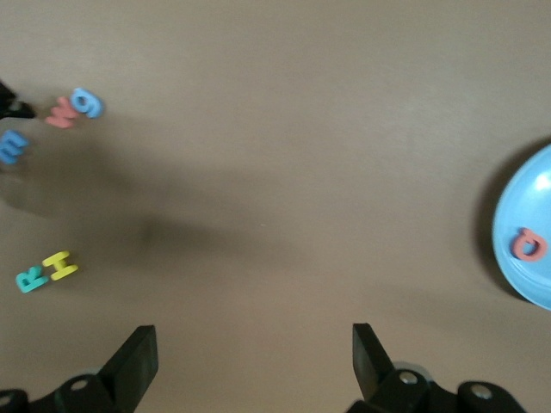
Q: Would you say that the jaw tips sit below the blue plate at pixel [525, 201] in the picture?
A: yes
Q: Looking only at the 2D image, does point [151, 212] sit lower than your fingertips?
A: no
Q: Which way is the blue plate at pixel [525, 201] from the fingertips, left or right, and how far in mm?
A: 280 to the right
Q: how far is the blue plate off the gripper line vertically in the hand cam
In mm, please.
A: 44 up
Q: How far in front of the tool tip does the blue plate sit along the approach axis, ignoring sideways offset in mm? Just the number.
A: 196
